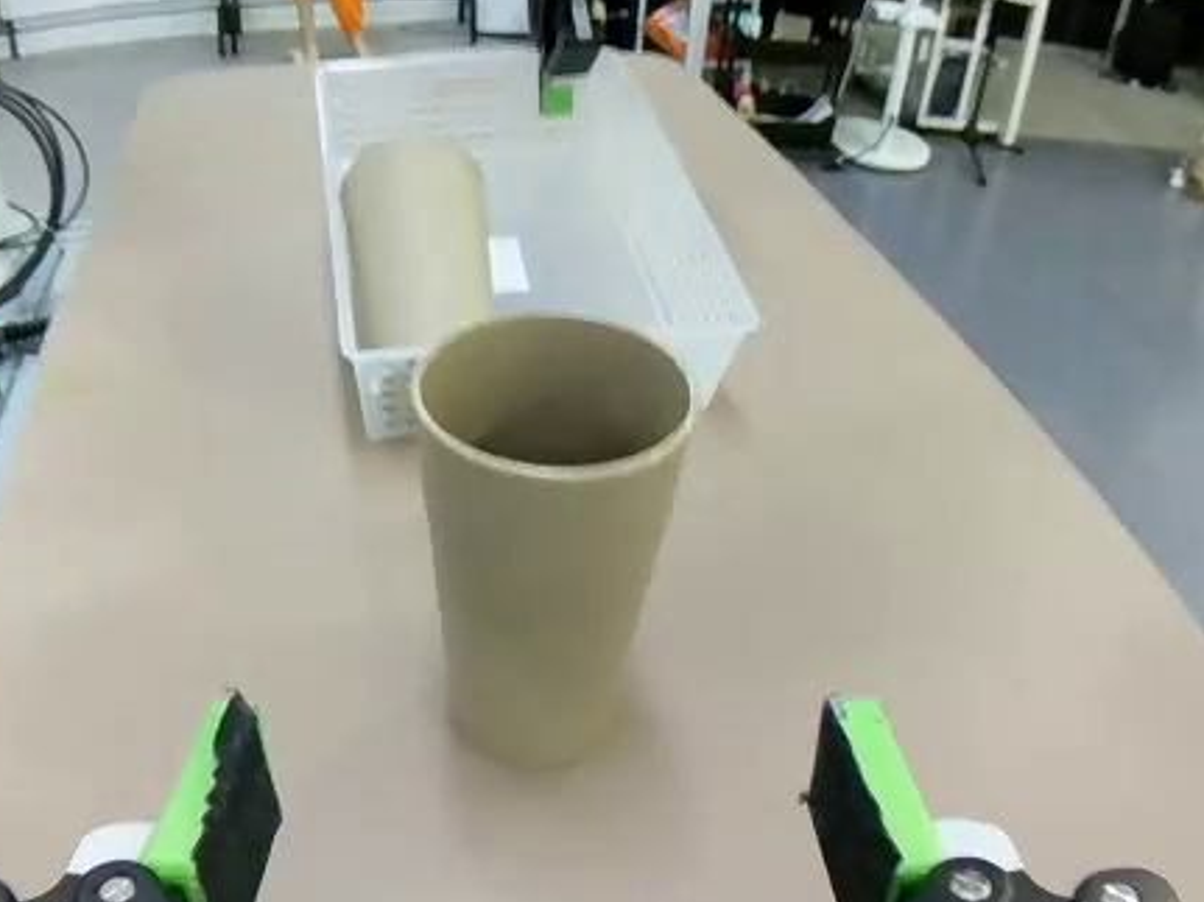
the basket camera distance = 69 centimeters
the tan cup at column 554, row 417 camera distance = 35 centimeters
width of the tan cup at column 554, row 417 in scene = 7 centimeters
